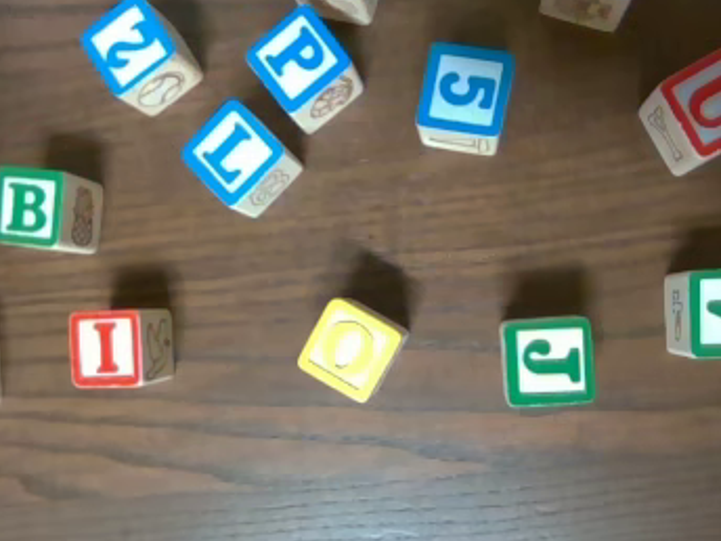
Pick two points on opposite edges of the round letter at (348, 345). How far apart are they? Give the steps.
True size ≈ 1.9 cm
Edges: (348, 321), (348, 374)
Size in the image = 374 − 321 = 53 px
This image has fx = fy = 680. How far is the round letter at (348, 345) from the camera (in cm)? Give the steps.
Distance = focal length × true size / size in the image = 680 × 1.9 / 53 = 24.4 cm
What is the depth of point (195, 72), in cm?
27.5
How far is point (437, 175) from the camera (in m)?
0.272
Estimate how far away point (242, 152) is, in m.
0.252
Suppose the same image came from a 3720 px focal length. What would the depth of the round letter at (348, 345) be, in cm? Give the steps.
Distance = focal length × true size / size in the image = 3720 × 1.9 / 53 = 133.4 cm
